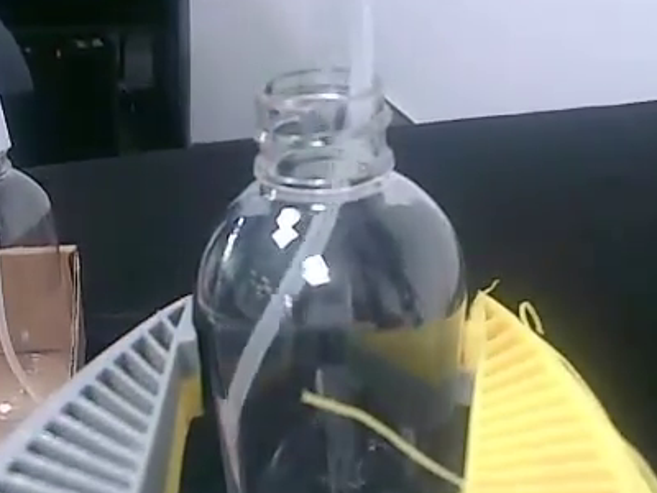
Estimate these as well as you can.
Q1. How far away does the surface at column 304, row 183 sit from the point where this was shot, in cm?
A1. 10.6 centimetres

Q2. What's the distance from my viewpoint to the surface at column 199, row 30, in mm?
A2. 1676 millimetres

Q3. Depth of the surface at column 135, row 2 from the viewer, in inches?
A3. 62.1 inches

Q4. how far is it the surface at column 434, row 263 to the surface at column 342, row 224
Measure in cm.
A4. 1.6 centimetres

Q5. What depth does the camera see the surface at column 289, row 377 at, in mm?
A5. 111 millimetres

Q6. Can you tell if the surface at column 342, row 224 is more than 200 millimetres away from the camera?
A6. no

